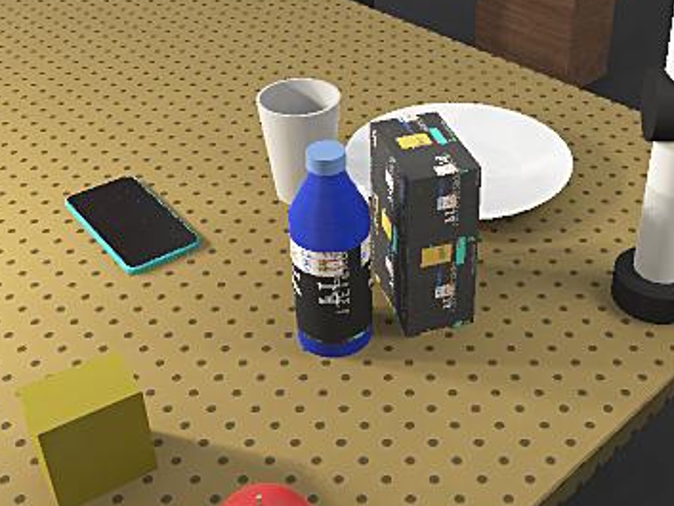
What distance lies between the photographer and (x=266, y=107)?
0.941m

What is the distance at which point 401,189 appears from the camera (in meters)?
0.721

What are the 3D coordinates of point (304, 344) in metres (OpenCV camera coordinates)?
(-0.026, 0.076, 0.788)

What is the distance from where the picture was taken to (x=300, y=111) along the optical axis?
0.968 metres

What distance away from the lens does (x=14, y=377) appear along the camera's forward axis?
0.780 metres

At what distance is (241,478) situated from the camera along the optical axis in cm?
68.5

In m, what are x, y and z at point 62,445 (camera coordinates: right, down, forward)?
(-0.179, 0.126, 0.638)

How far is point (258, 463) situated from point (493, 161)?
46.3cm

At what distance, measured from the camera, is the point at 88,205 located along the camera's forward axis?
3.164 feet

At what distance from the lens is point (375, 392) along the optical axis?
2.447 ft

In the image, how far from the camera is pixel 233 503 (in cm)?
59.2

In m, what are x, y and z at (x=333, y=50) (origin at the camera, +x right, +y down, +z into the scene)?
(-0.005, -0.276, 1.268)

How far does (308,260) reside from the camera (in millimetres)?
726
